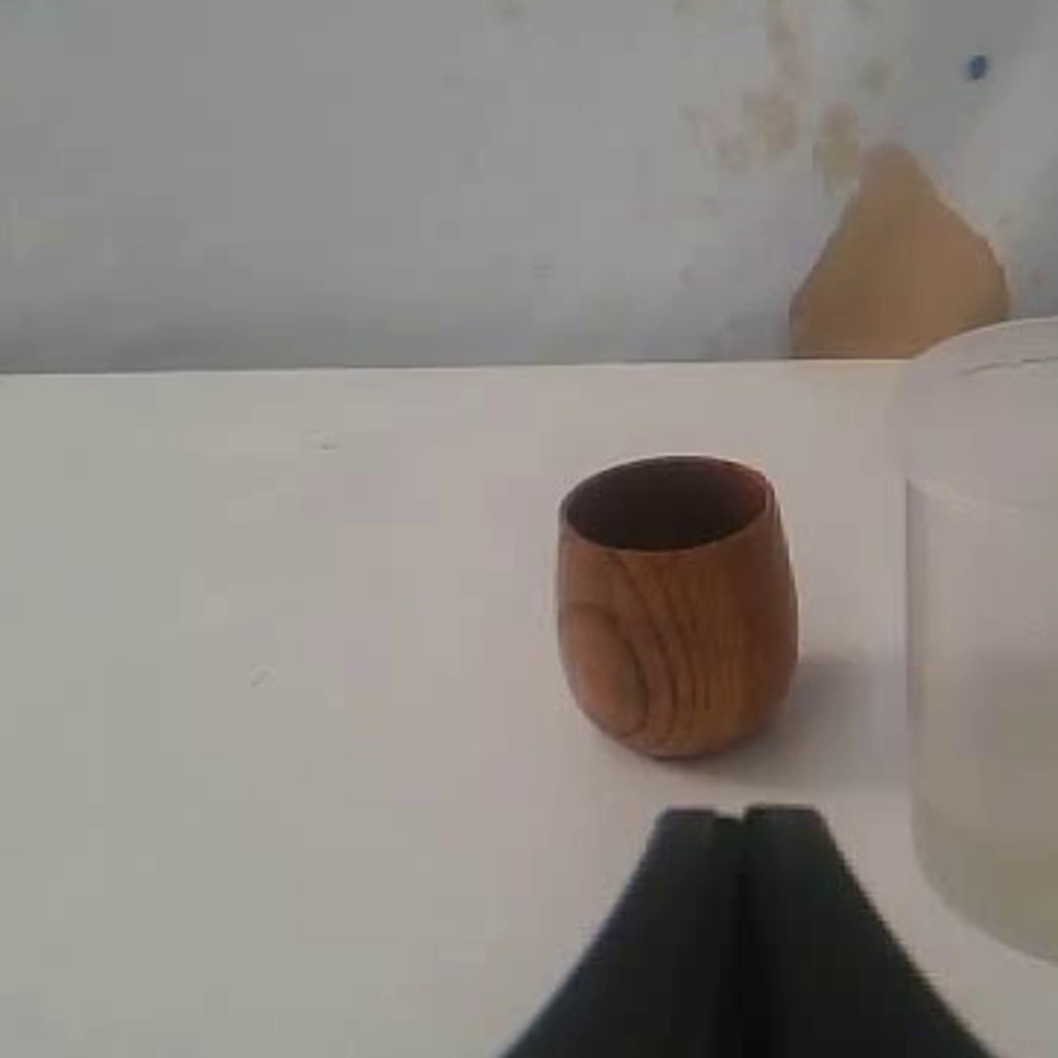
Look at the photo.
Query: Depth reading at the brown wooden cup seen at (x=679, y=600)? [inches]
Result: 15.9 inches
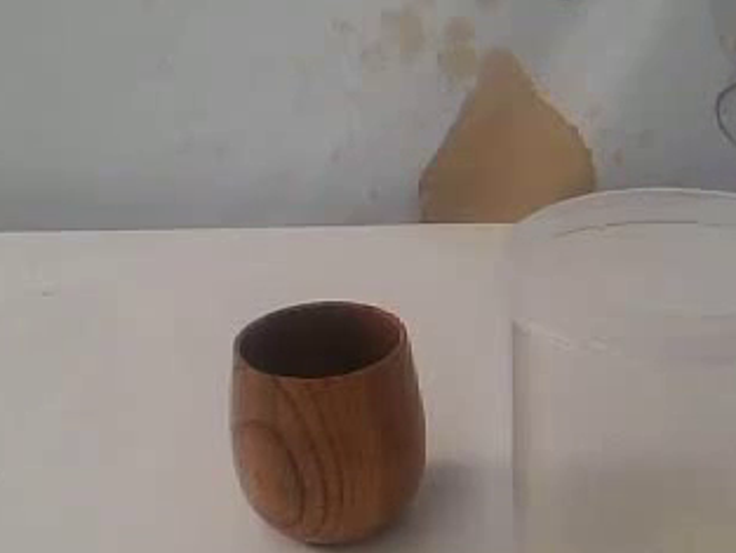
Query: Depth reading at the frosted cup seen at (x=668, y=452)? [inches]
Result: 12.5 inches
